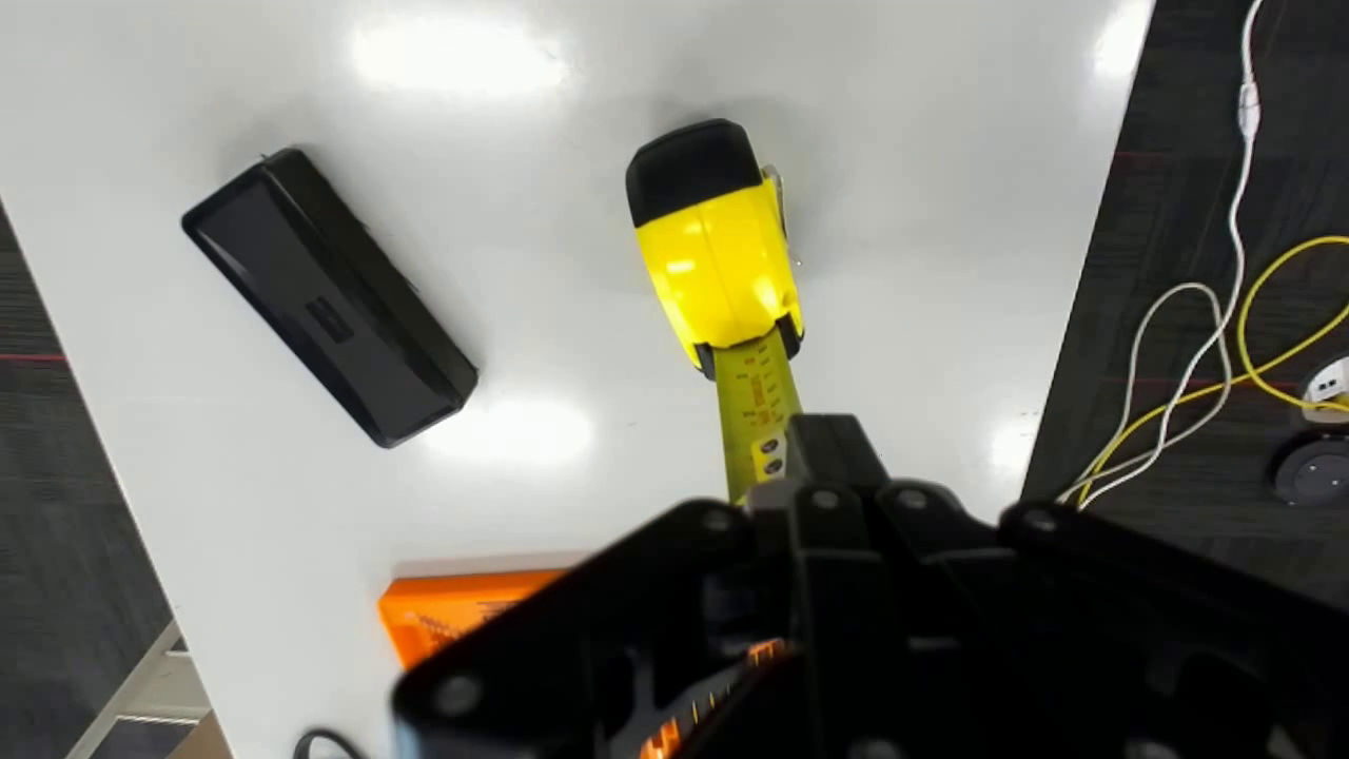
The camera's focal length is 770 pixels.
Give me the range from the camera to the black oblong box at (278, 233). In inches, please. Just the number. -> 11.5
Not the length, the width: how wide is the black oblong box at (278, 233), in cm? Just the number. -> 5.3
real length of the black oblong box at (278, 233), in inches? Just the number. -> 4.6
